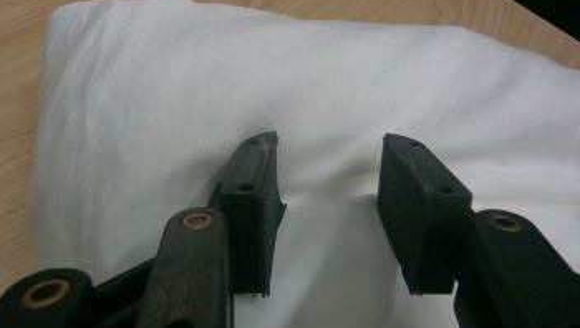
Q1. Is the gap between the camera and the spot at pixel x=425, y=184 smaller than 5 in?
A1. yes

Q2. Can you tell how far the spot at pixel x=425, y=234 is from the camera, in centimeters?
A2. about 8 cm

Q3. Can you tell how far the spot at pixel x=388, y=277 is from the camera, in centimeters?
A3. about 11 cm

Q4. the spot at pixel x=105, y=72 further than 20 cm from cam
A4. no

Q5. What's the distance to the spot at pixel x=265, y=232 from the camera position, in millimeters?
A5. about 85 mm

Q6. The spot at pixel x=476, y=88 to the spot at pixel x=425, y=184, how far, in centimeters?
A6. about 11 cm

